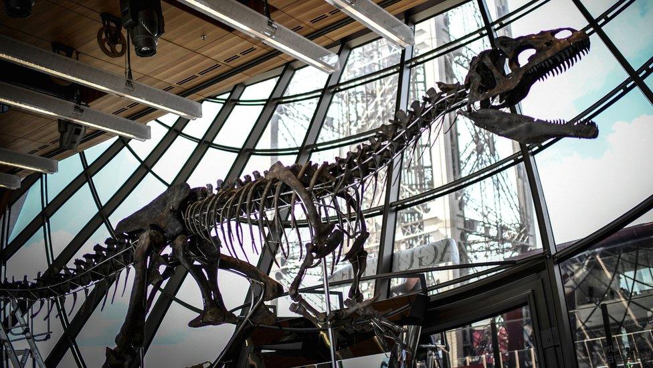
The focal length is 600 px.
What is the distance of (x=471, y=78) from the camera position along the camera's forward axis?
368cm

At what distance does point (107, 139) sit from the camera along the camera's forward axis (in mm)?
11055

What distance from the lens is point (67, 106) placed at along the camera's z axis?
743 centimetres

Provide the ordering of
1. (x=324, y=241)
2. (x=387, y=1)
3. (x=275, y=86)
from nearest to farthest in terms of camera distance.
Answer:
(x=324, y=241)
(x=387, y=1)
(x=275, y=86)

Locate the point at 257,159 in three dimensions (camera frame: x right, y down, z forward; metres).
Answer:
(-1.13, -0.39, 9.88)

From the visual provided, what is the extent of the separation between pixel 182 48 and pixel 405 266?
14.0 ft

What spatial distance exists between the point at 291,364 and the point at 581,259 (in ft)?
11.2

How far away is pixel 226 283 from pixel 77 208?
3307mm

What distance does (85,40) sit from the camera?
7.88 metres

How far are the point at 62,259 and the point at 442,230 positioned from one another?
21.9 ft

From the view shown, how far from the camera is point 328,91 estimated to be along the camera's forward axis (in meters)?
9.50

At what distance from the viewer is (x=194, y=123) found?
10656 mm

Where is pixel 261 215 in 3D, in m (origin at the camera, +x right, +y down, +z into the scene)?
(-0.50, 0.24, 4.71)

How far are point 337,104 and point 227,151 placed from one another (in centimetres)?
208

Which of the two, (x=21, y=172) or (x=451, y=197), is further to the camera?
(x=21, y=172)

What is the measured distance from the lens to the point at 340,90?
948cm

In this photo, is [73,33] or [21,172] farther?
[21,172]

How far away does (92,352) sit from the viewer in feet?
31.8

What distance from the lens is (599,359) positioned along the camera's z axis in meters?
5.68

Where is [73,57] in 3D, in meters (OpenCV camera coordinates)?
(-3.47, -1.73, 8.31)

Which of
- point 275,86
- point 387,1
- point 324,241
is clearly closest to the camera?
point 324,241

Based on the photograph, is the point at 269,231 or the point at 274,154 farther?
the point at 274,154

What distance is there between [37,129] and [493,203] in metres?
7.56
